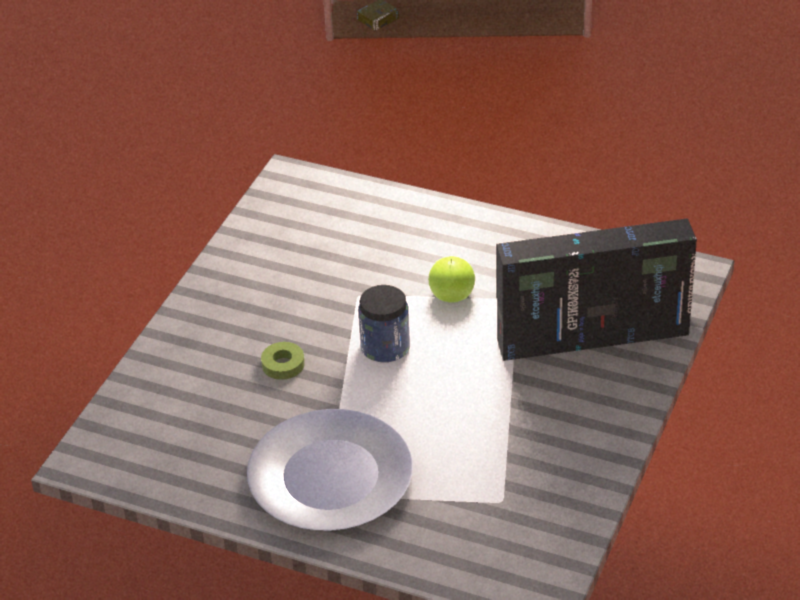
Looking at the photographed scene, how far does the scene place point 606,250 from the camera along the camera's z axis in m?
3.092

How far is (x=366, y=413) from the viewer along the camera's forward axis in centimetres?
313.6

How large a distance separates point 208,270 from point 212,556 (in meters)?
0.716

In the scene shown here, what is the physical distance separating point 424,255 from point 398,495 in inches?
22.82

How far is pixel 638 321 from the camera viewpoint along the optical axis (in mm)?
3203

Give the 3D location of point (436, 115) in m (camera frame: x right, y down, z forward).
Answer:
(0.091, -0.460, 4.916)

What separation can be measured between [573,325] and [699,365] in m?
1.093

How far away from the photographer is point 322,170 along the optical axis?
3.609 meters

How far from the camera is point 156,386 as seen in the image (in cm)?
320.1

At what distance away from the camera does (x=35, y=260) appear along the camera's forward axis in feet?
14.948

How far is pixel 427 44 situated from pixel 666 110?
67.2 centimetres

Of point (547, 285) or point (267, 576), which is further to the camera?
point (267, 576)

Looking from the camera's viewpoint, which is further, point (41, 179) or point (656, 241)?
point (41, 179)

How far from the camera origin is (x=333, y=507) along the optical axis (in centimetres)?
298.4

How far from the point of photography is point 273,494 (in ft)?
9.837

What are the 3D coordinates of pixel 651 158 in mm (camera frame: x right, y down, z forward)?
(607, -341, 4753)

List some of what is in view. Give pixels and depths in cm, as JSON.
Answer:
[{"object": "jar", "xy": [384, 323], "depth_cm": 316.0}]

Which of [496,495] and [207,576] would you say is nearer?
[496,495]
